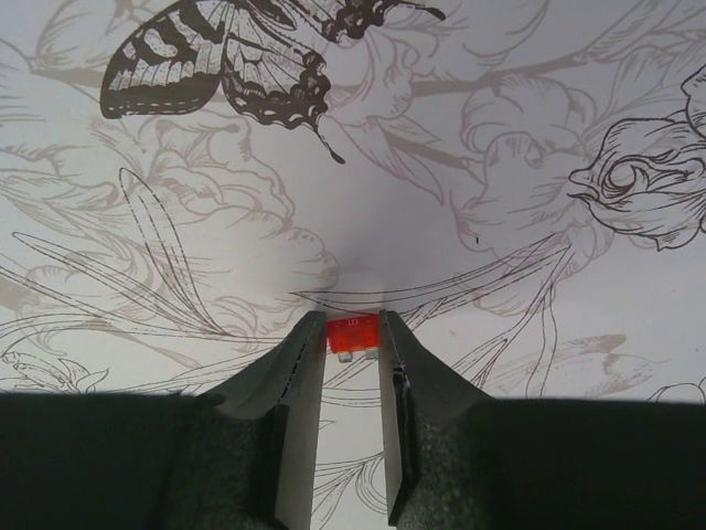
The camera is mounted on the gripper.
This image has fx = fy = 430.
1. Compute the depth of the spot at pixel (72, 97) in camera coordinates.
~114 mm
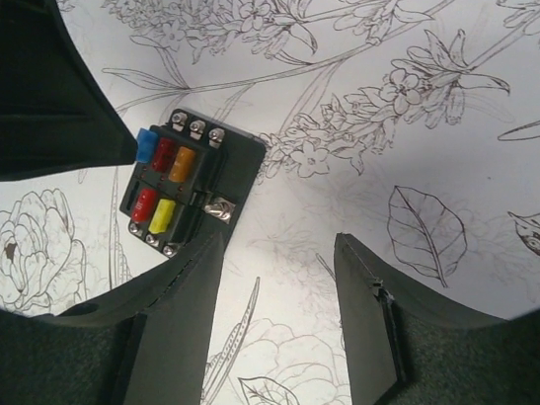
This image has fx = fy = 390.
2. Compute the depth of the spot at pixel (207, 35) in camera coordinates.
~241 mm
